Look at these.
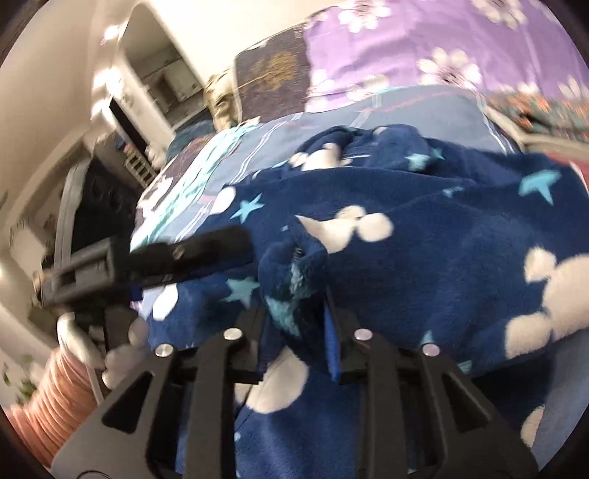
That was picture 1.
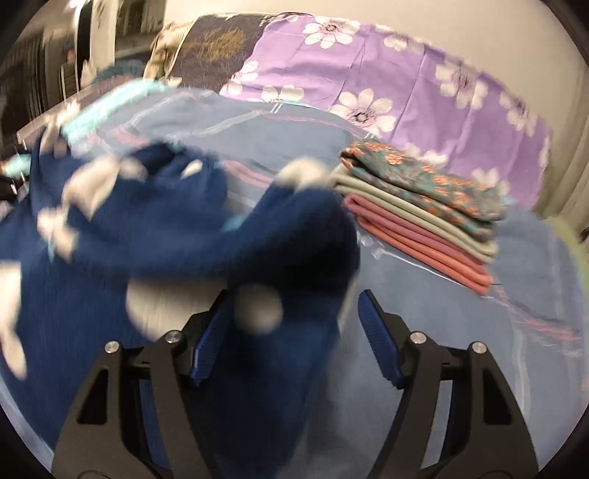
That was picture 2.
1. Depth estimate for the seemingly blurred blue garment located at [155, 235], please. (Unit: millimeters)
138
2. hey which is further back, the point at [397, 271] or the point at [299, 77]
point at [299, 77]
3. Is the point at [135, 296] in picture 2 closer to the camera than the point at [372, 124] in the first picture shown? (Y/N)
Y
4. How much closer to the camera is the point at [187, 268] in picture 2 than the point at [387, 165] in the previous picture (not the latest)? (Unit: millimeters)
110
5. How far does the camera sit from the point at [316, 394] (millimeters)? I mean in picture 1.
118
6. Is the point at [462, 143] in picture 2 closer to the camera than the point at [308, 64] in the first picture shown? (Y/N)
Y
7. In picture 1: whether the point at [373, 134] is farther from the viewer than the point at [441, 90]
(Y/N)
N
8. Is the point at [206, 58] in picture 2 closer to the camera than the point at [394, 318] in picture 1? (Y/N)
N
